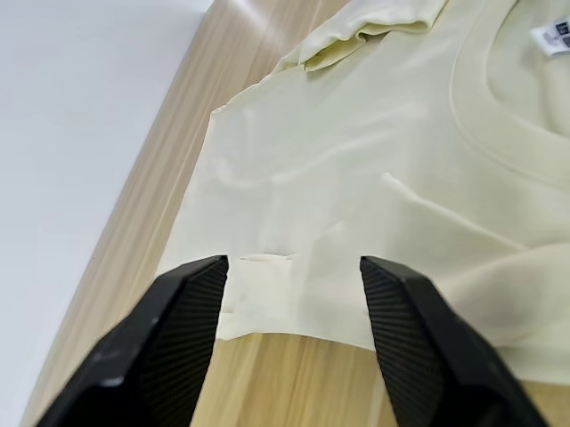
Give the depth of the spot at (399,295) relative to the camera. 6.9 cm
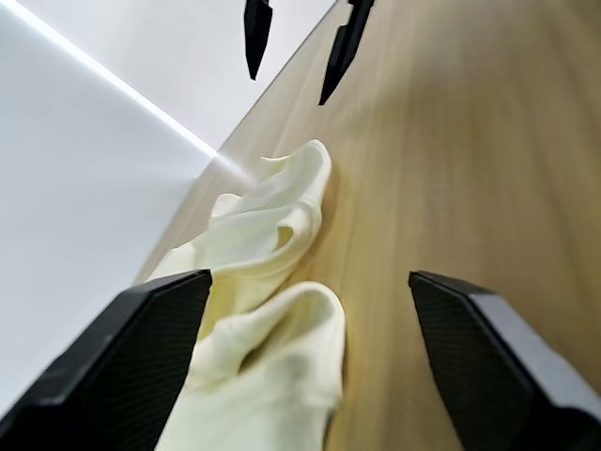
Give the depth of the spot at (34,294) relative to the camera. 56.4 cm
